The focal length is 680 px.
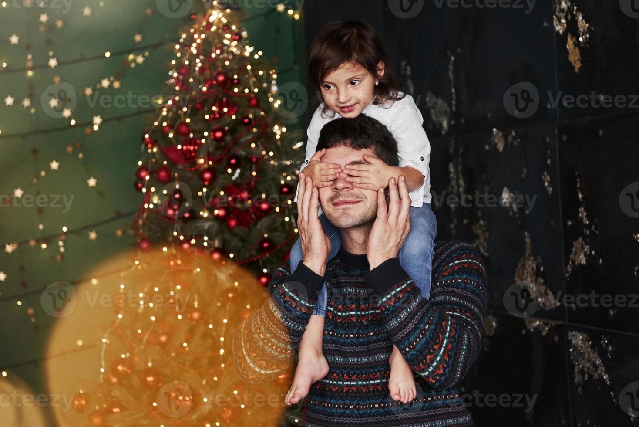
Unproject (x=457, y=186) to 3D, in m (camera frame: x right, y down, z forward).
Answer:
(0.69, -0.14, 3.41)

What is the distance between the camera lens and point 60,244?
4992 millimetres

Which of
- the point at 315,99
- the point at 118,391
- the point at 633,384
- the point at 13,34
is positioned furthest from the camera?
the point at 13,34

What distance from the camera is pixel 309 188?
186 cm

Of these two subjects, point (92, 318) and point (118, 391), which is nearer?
point (118, 391)

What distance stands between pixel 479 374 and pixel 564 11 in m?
1.71

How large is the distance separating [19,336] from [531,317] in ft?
12.2

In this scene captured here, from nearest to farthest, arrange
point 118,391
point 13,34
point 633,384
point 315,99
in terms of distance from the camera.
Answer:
point 633,384 → point 315,99 → point 118,391 → point 13,34

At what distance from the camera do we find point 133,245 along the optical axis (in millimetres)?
4754

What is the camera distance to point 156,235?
3.92m

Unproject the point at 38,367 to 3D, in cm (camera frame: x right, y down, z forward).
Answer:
(-205, 112, 495)

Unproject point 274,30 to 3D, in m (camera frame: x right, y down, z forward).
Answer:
(-0.38, -1.54, 5.73)

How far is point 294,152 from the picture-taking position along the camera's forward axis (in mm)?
3980

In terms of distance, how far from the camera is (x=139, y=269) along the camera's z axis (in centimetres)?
388

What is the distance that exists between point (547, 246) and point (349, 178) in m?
1.24

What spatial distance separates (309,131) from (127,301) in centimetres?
205

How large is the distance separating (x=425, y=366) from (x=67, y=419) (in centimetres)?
403

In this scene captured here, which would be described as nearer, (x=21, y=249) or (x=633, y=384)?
(x=633, y=384)

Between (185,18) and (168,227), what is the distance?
84.5 inches

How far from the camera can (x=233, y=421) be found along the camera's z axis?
12.0 feet

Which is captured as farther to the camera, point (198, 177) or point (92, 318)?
point (92, 318)

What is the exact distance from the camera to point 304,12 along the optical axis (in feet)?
18.0

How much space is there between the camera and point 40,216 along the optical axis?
4930mm
